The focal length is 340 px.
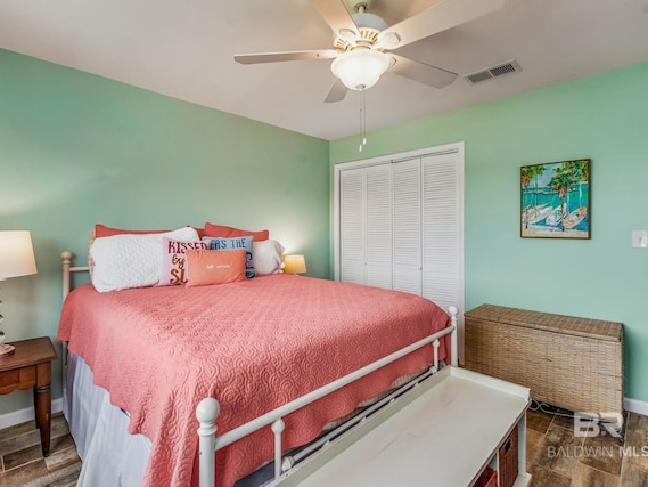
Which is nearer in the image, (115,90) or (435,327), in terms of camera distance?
(435,327)

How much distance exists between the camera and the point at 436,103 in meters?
3.05

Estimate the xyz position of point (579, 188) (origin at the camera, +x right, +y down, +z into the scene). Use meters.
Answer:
(1.90, -0.41, 2.55)

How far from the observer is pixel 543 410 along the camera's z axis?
7.90 feet

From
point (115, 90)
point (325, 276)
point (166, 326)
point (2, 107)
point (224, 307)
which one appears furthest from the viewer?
point (325, 276)

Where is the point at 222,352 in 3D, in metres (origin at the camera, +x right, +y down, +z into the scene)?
(-0.34, 0.37, 1.16)

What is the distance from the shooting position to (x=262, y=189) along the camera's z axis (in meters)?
3.66

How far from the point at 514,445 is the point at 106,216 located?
2.99m

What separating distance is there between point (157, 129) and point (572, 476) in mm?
3601

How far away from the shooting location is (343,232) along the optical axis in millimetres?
4282

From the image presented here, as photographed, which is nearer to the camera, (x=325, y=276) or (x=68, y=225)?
(x=68, y=225)

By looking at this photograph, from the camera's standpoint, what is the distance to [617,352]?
2.11 metres

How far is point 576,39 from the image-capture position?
2.03 m

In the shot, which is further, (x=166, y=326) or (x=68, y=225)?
(x=68, y=225)

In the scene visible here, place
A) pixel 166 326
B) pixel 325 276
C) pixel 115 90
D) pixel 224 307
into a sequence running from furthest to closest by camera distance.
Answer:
pixel 325 276, pixel 115 90, pixel 224 307, pixel 166 326

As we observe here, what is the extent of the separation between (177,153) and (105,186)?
2.13 feet

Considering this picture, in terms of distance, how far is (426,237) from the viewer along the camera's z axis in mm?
3484

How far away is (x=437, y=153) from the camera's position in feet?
11.1

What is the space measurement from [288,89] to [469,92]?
1.49 metres

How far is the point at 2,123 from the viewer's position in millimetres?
2192

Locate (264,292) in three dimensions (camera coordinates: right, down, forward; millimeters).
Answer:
(-383, 317, 2210)

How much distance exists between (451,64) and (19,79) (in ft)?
9.43

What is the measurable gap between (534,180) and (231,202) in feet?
8.83
